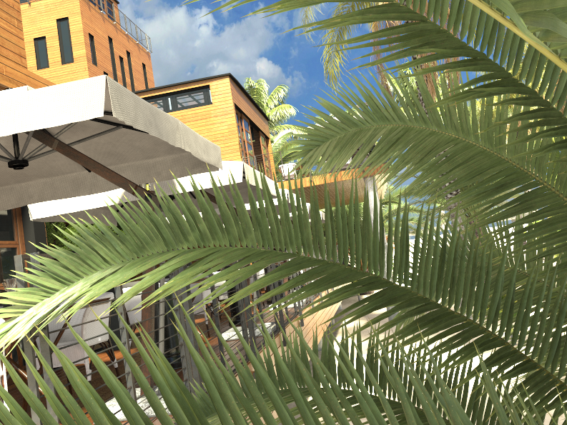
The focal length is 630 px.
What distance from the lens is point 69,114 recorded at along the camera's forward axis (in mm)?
3165

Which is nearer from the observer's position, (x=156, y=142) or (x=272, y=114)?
(x=156, y=142)

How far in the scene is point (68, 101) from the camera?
3168mm

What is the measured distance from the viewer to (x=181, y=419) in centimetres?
92

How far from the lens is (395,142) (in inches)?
104

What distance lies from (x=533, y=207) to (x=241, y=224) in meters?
0.95

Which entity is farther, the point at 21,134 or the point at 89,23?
the point at 89,23

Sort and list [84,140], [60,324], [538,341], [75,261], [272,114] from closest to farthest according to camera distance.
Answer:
[538,341] < [75,261] < [84,140] < [60,324] < [272,114]

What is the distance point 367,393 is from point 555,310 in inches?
32.6

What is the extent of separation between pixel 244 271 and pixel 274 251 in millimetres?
178

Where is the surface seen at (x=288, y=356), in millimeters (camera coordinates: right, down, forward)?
(20, 569, 2533)

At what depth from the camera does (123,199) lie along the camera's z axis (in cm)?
664

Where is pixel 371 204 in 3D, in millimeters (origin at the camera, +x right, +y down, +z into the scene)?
(2862, -260, 20613)

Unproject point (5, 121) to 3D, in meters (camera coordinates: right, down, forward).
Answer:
(-1.41, -0.46, 3.21)

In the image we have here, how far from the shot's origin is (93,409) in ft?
3.04

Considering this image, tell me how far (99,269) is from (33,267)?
1.09 feet

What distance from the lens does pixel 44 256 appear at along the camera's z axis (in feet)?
7.96

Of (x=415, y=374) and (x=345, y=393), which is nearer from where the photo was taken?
(x=415, y=374)

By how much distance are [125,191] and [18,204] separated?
1169mm

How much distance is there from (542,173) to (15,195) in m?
4.92

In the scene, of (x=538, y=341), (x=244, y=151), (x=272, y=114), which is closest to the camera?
(x=538, y=341)

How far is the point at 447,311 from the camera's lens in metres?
1.67

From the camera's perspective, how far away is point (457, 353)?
151 cm
